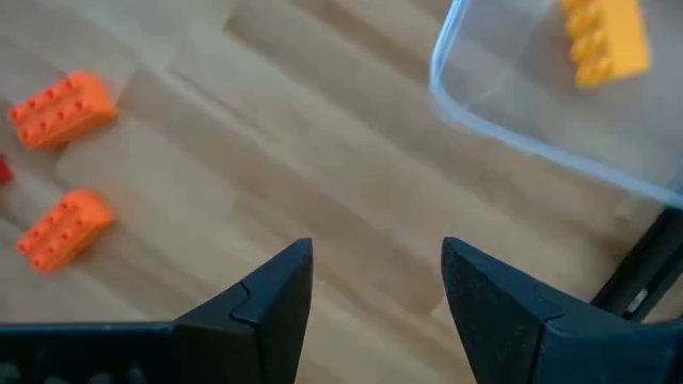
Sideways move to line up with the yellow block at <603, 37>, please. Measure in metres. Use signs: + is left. -0.137
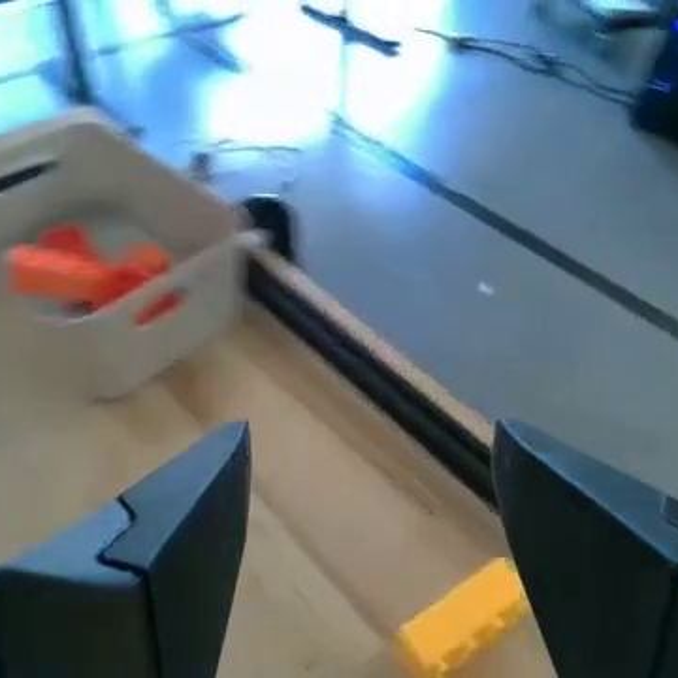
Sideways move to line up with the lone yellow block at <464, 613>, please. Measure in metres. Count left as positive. -0.055
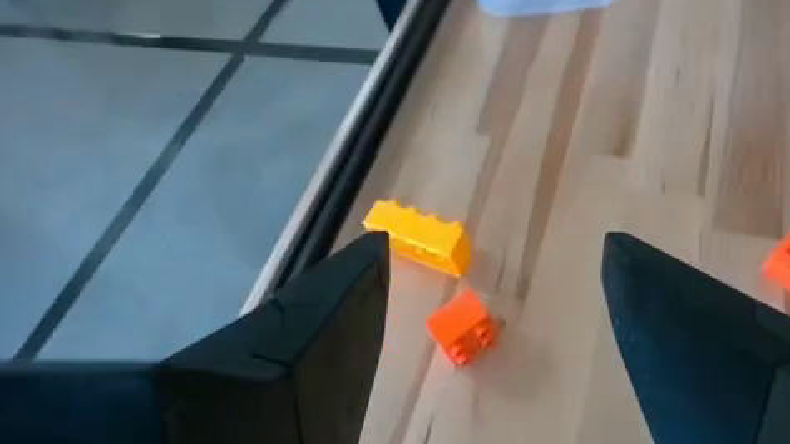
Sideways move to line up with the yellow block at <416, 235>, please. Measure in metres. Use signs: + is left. +0.035
